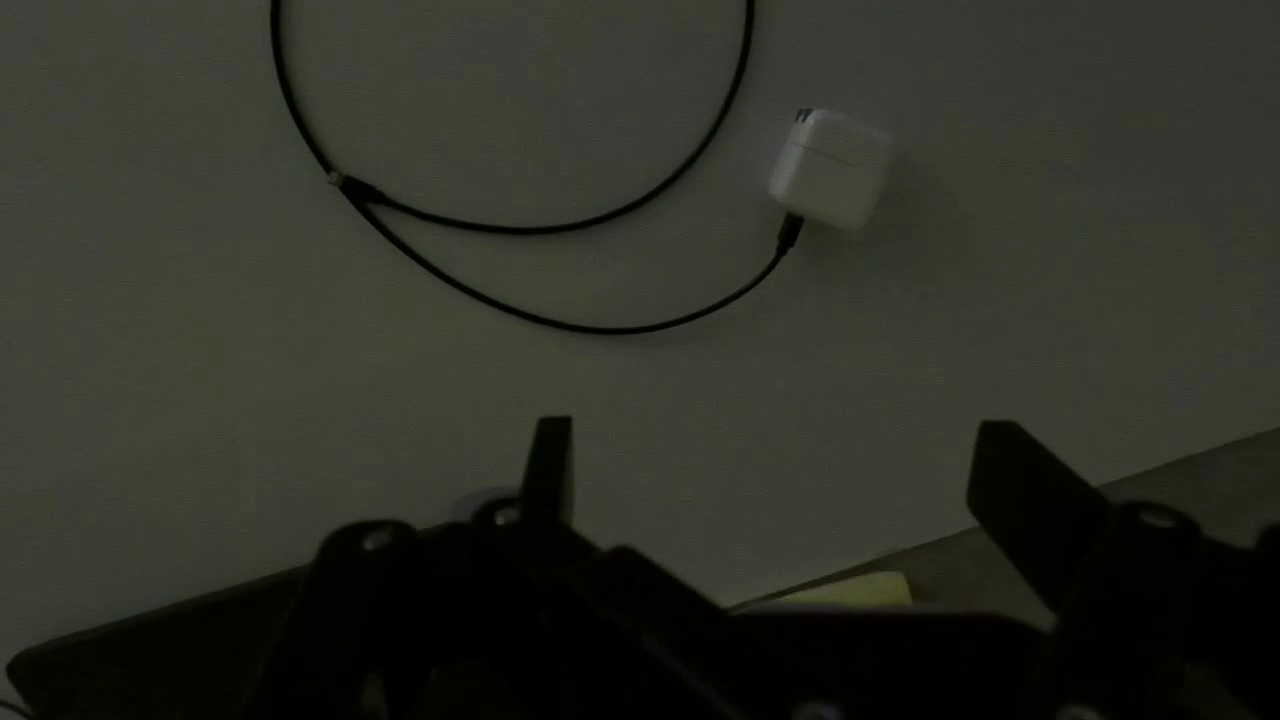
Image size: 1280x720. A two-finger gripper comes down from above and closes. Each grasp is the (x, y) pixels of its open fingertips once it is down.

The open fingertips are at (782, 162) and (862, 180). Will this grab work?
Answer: No

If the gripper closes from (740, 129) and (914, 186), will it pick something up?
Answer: Yes

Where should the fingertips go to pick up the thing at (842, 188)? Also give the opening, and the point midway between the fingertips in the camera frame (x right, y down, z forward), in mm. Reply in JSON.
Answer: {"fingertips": [[759, 142], [888, 193]], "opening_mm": 68, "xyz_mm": [87, -93, 350]}

